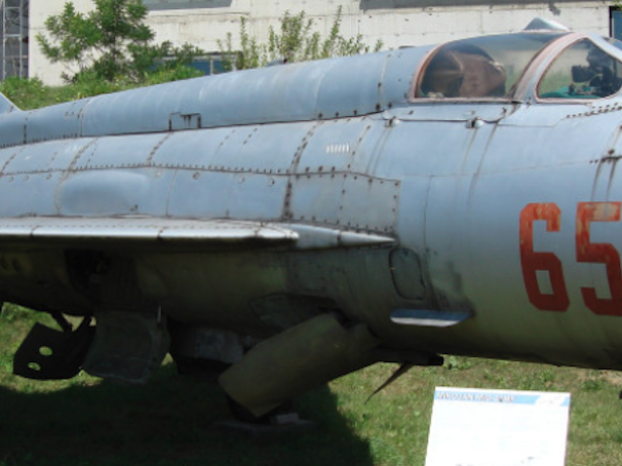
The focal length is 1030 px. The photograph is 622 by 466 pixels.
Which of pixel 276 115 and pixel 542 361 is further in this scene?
pixel 276 115

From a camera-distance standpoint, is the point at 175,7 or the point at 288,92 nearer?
the point at 288,92

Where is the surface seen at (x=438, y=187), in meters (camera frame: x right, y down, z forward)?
(0.82, -0.29, 6.67)

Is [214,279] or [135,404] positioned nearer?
[214,279]

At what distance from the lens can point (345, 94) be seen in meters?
7.75

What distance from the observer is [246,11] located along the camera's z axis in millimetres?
26381

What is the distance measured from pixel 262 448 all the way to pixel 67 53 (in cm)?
1796

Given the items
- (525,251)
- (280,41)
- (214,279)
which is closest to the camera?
(525,251)

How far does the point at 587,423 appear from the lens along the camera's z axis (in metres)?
9.92

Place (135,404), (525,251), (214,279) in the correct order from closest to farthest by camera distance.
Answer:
(525,251) < (214,279) < (135,404)

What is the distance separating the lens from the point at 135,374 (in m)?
8.65

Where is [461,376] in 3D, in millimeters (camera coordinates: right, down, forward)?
(1767, 1686, 12309)

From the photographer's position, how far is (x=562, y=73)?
6.73 m

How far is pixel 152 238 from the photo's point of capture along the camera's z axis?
7274 mm

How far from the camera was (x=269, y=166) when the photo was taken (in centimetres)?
774

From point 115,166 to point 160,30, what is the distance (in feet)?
61.0

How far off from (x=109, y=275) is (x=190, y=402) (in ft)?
10.2

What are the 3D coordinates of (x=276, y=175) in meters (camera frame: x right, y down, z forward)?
(-0.26, -0.43, 7.66)

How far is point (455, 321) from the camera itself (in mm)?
6561

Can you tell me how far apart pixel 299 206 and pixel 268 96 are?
1273 mm

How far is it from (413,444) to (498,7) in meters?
17.9

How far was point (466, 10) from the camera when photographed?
25.5m

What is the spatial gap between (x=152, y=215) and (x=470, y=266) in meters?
3.02
